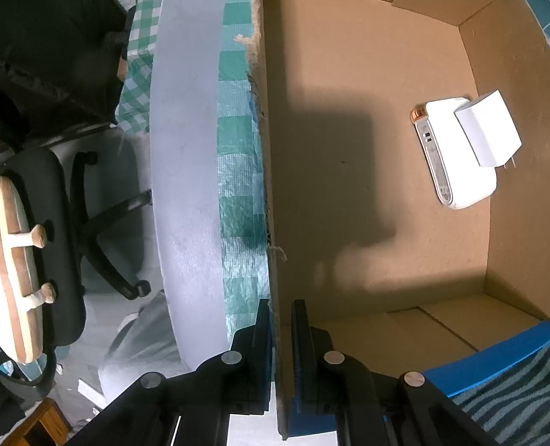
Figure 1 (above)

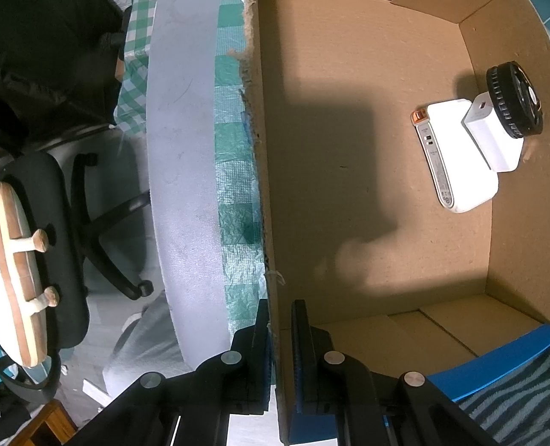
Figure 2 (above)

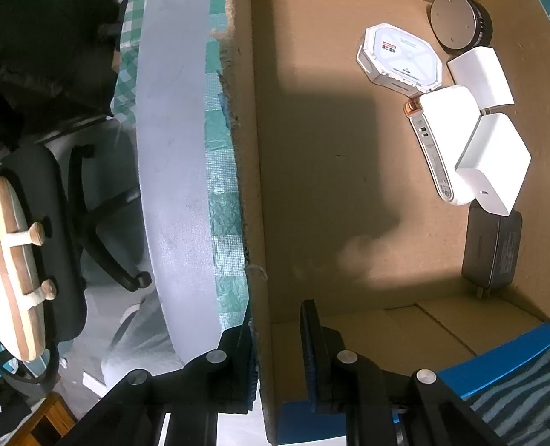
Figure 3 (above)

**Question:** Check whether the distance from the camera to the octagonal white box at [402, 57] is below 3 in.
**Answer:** no

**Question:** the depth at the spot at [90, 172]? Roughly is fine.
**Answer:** about 34 in

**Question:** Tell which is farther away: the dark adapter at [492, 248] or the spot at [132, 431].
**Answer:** the dark adapter at [492, 248]

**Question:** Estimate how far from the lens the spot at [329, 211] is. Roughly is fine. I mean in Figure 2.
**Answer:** about 7 in

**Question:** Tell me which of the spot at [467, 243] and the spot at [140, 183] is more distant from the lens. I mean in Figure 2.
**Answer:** the spot at [140, 183]

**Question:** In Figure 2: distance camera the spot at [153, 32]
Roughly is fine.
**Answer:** about 6 in

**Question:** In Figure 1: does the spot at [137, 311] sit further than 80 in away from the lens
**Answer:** no

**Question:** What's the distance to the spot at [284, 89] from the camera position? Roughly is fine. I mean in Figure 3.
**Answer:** about 7 in

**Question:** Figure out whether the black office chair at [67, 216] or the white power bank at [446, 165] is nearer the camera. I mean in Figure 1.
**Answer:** the white power bank

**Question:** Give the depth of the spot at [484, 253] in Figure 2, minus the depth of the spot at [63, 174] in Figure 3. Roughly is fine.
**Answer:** -26 in

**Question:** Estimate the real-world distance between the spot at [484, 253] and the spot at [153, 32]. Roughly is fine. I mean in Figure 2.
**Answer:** about 15 in

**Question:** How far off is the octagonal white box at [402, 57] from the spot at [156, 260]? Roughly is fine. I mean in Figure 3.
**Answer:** about 9 in

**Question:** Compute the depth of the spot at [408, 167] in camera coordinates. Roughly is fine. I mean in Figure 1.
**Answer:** about 7 in

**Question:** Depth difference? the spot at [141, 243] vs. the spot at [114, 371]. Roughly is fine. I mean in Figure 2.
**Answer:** about 17 in

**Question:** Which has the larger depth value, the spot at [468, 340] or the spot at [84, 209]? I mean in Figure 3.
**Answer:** the spot at [84, 209]

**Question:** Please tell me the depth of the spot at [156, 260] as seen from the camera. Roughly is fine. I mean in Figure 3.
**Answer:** about 7 in

